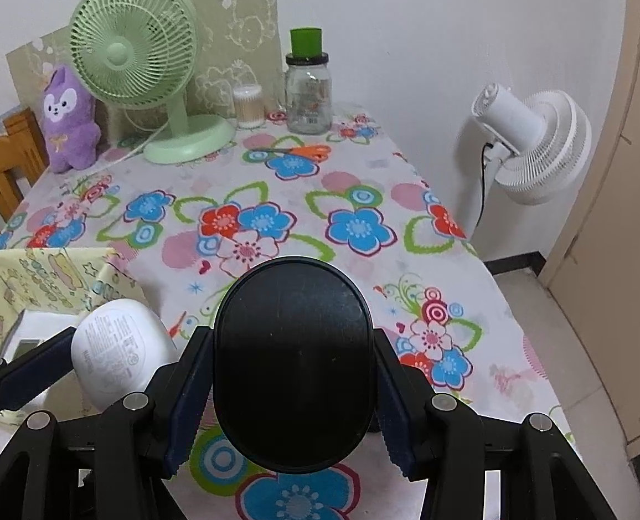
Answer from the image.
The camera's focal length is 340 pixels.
[INFO] the black oval case at pixel (x=294, y=365) / pixel (x=124, y=76) distance: 18 inches.
[INFO] spatial distance pixel (x=422, y=215) to pixel (x=47, y=67): 30 inches.
[INFO] farther of the black oval case at pixel (x=294, y=365) and pixel (x=47, y=67): Pixel (x=47, y=67).
[INFO] range pixel (x=233, y=112) to pixel (x=308, y=123): 8 inches.
[INFO] proximity winner pixel (x=359, y=512) vs pixel (x=124, y=76): Pixel (x=359, y=512).
[INFO] which farther pixel (x=299, y=499) or pixel (x=422, y=215): Pixel (x=422, y=215).
[INFO] depth at pixel (x=233, y=112): 25 inches.
[INFO] pixel (x=308, y=123) depth estimate: 22 inches.
